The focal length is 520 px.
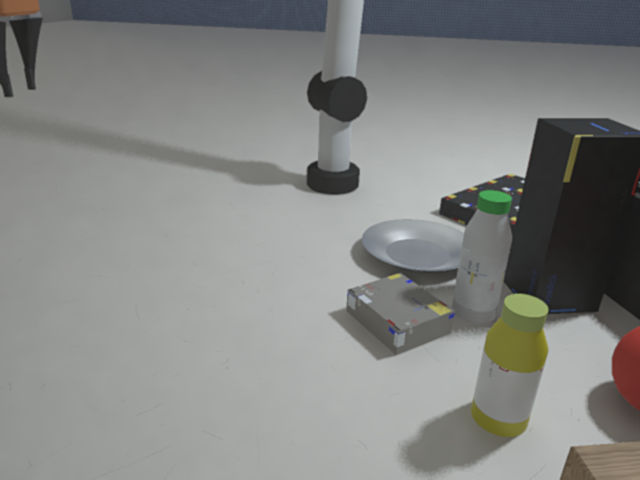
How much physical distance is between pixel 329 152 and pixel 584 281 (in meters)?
0.434

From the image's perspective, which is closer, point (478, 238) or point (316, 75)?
point (478, 238)

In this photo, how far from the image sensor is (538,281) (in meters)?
0.537

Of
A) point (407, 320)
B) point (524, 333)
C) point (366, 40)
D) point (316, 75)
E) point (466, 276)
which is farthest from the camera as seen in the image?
point (366, 40)

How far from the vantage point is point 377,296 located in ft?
1.730

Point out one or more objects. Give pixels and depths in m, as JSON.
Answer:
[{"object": "bottle", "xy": [483, 259], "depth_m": 0.506}, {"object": "box", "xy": [573, 211], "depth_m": 0.503}]

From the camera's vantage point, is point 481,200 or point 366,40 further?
point 366,40

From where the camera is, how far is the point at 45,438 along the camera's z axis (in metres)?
0.389

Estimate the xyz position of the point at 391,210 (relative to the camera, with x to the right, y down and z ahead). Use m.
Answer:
(0.110, -0.045, 0.800)

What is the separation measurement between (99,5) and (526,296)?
4.205 m

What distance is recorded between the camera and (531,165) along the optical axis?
0.545 metres

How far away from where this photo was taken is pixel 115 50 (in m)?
2.391

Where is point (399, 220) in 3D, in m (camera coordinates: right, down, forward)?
(0.110, -0.027, 0.721)

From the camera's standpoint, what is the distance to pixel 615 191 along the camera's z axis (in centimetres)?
49.9

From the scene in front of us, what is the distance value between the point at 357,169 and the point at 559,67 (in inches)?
74.03

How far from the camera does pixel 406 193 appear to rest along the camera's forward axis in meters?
0.867

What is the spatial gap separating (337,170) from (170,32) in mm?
2825

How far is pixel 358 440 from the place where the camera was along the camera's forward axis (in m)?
0.396
